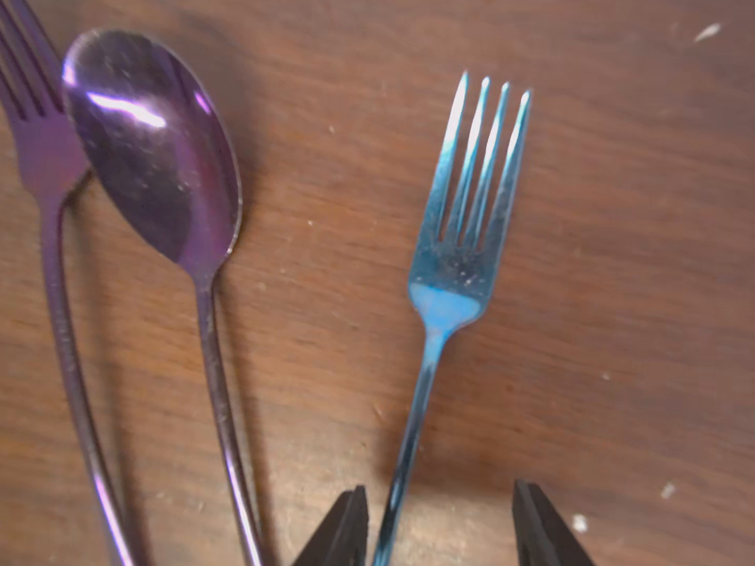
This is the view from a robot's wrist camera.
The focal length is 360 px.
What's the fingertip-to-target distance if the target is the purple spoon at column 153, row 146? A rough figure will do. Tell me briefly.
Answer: 11 cm in a straight line.
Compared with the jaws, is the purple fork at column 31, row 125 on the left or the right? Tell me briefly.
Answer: Left, judging by the image.
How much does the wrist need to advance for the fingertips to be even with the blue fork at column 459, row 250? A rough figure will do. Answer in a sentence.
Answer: The blue fork at column 459, row 250 is 3 cm ahead.
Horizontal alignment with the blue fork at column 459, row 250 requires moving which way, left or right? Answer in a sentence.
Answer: The answer is right.
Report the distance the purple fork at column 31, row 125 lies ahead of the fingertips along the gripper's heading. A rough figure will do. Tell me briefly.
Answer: Around 5 cm forward.
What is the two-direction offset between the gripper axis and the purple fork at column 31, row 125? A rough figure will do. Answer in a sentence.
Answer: It's 11 cm left and 9 cm up.
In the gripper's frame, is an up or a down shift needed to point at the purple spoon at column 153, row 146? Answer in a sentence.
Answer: Move up.
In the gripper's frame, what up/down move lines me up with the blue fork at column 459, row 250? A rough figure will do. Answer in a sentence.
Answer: Move 6 cm up.
